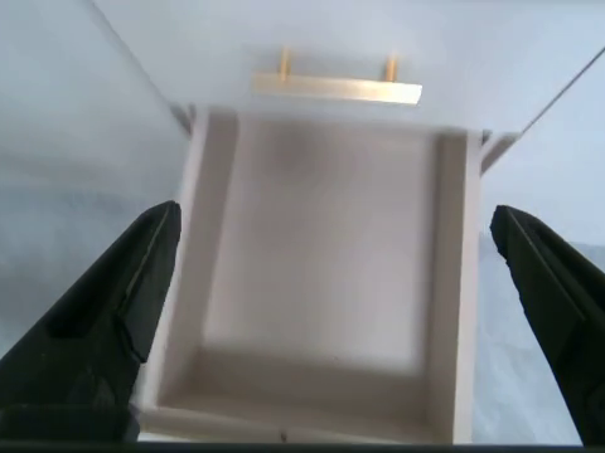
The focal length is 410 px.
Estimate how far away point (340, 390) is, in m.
0.58
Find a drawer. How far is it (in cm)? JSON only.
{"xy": [492, 54], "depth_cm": 28.4}
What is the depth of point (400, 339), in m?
0.59
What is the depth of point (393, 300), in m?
0.60
